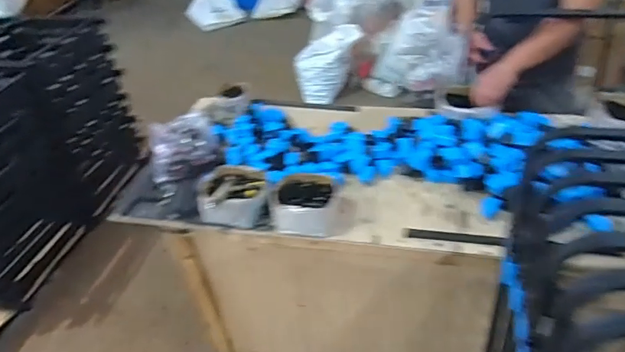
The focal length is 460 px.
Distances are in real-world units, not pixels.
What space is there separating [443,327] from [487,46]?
87.1cm

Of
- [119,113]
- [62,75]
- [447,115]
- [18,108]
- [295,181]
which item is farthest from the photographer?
[119,113]

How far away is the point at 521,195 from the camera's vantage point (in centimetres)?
88.4

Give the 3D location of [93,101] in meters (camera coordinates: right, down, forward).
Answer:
(-0.999, -0.340, 2.103)

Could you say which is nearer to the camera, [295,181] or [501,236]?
[501,236]

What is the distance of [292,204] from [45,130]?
1.324 metres

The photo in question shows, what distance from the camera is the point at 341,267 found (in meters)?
1.296

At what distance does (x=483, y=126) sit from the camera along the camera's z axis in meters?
1.250

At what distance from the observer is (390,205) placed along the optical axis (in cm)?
115.6

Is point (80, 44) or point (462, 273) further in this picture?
point (80, 44)

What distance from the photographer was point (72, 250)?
2012 mm

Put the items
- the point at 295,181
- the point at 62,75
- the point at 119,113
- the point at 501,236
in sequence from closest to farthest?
1. the point at 501,236
2. the point at 295,181
3. the point at 62,75
4. the point at 119,113

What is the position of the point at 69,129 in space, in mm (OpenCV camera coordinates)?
(-1054, -204, 2003)

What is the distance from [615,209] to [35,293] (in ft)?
6.584

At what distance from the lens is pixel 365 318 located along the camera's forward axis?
1318 mm

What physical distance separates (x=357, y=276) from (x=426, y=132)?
444 mm

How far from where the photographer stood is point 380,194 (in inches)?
46.89

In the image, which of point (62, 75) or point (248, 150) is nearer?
point (248, 150)

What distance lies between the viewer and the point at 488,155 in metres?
1.183

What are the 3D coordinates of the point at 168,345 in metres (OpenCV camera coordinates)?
(-0.508, 0.597, 1.626)

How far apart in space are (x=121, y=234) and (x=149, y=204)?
102.6 centimetres

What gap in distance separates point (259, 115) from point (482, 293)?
2.690ft

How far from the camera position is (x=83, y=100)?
2046 mm
